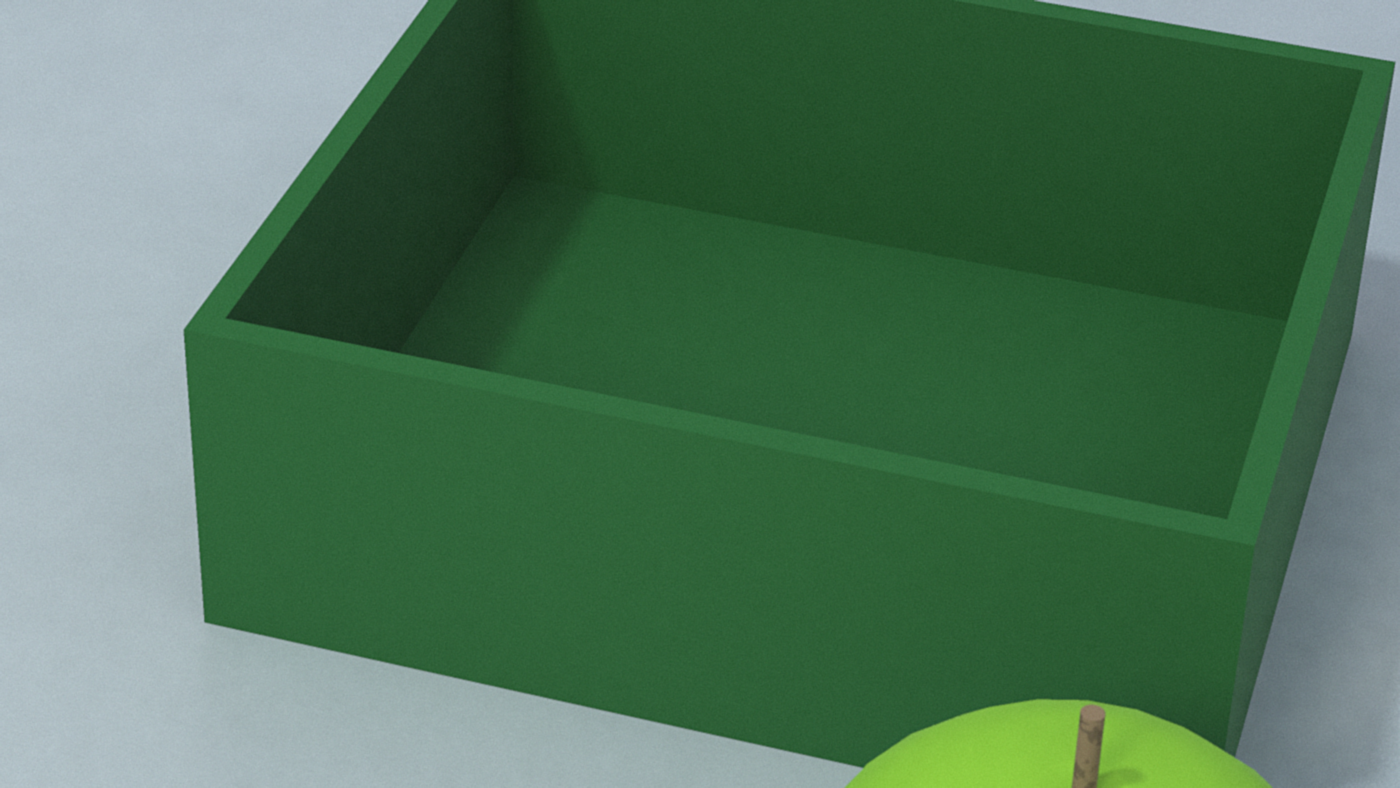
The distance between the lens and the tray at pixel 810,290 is 0.530 metres.
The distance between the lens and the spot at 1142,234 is 0.525 metres.
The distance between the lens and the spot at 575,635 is 0.451 metres.
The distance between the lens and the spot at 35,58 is 0.583 metres.
